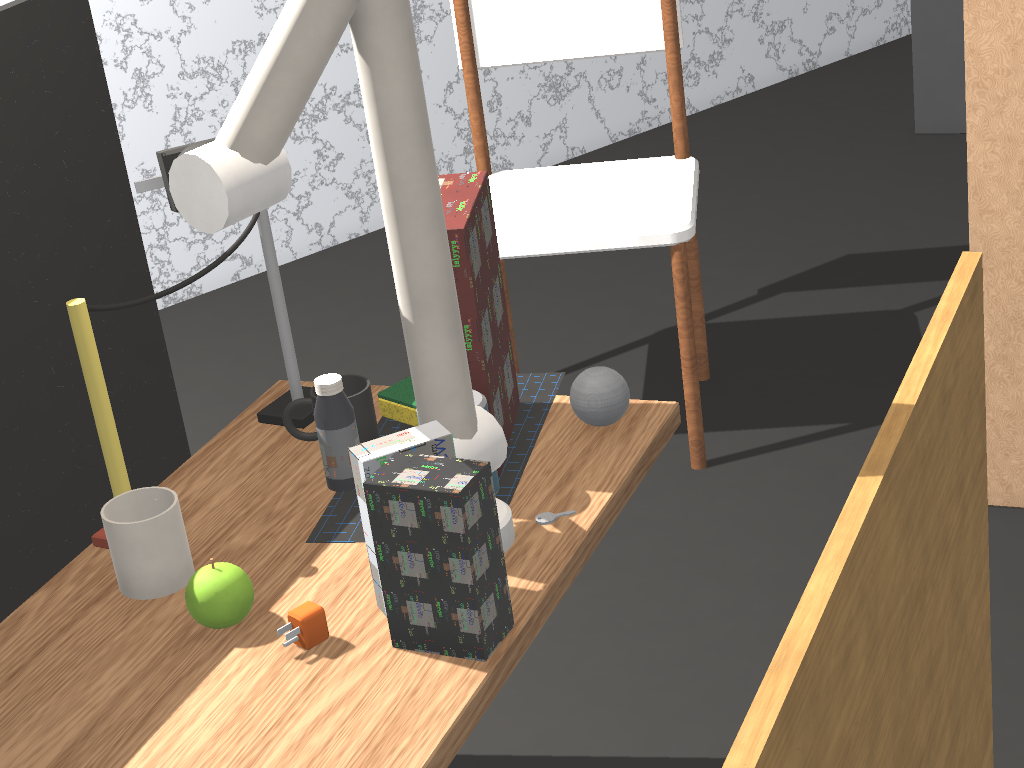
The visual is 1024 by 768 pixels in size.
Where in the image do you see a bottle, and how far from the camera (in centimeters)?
[335, 431], 192.3 centimeters

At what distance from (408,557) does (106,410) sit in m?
0.435

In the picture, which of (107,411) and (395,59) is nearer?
(395,59)

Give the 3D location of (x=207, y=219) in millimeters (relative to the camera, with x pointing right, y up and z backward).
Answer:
(-264, 143, -1555)

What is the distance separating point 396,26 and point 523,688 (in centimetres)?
132.8

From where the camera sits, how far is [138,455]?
227.9 cm

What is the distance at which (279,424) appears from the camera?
83.88 inches

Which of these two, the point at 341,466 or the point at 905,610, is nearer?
the point at 905,610

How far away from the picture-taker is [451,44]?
465.7 centimetres

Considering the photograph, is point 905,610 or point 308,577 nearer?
point 905,610

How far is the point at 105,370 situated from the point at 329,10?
809 mm

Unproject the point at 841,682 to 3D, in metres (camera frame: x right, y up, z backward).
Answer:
(0.246, -0.223, -1.336)

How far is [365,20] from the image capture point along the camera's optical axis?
5.141 feet

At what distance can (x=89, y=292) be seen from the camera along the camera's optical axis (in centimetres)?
216.9

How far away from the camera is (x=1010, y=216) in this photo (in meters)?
2.736

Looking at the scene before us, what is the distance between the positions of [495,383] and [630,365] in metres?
1.741

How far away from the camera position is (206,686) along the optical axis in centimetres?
163.2

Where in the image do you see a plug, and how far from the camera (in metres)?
(305, 626), 1.652 metres

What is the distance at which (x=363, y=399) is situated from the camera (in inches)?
79.04
